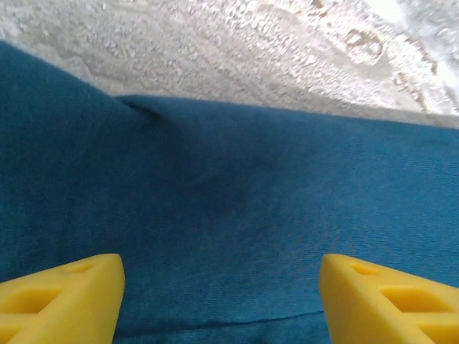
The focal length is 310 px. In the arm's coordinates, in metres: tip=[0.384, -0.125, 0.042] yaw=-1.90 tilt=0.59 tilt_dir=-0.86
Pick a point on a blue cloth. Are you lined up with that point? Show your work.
Blue cloth: at (222, 202)
Going straight down, the gripper lands at: (201, 253)
Offset right in the image: about 0.008 m
Offset up in the image: about 0.019 m
Image right, in the arm's axes = (cos(yaw), sin(yaw)) = (cos(-1.90), sin(-1.90)) = (-0.323, -0.946)
Image up, in the arm's axes = (-sin(yaw), cos(yaw)) = (0.946, -0.323)
Move = offset right * image right + offset up * image up = 0.008 * (-0.323, -0.946) + 0.019 * (0.946, -0.323) = (0.015, -0.014) m
Goal = tip + move = (0.384, -0.125) + (0.015, -0.014) = (0.399, -0.139) m
Length of the move = sqrt(0.015^2 + (-0.014)^2) = 0.021 m
Lined up (within 0.02 m)? 0.021 >= 0.02, so no
